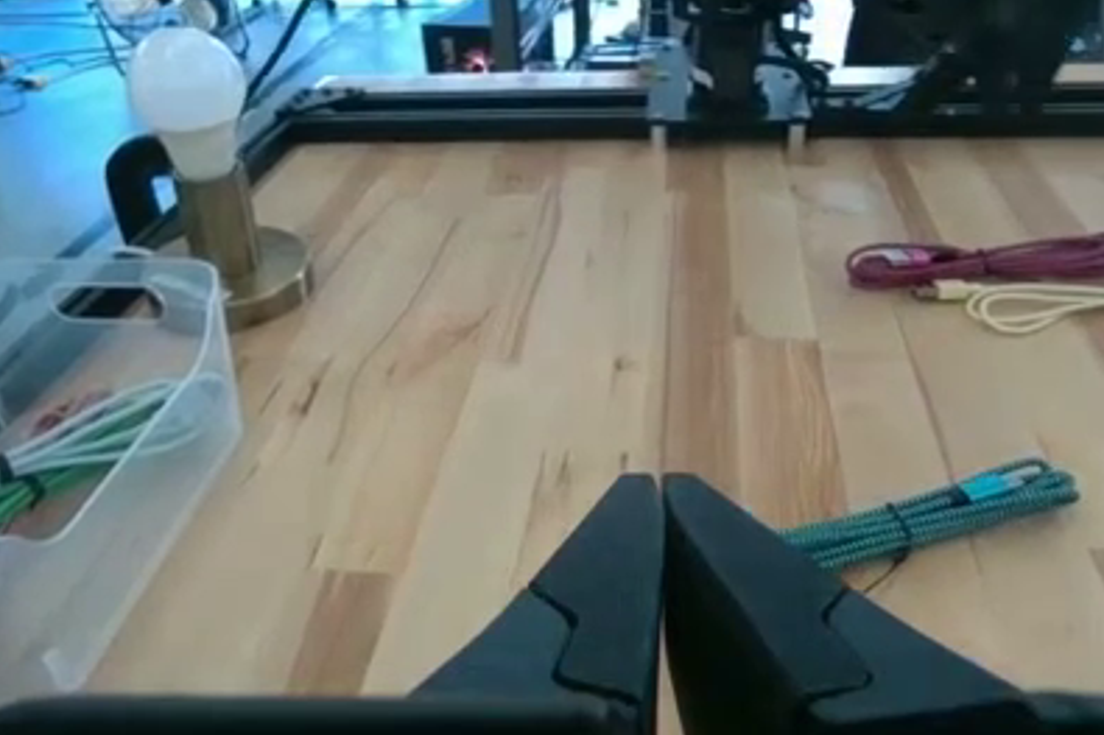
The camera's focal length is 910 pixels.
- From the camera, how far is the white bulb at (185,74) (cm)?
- The camera is 46.2 cm from the white bulb at (185,74).
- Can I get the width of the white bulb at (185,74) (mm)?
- Maybe 54 mm.
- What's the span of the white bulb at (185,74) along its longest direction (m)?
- About 0.076 m, I think.
